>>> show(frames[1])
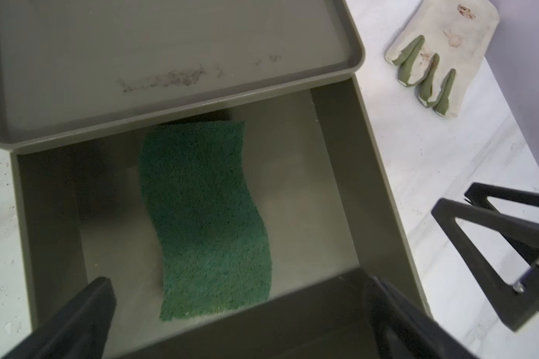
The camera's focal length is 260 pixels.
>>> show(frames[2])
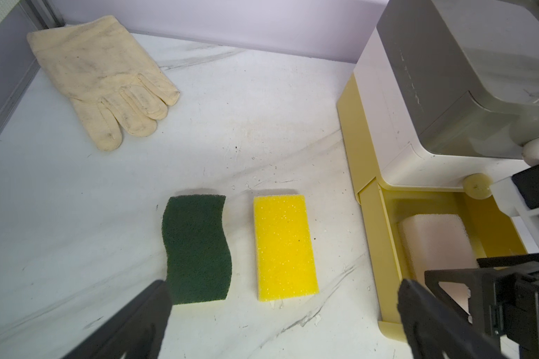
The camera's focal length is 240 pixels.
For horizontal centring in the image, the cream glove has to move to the right.
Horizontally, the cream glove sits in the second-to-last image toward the right.
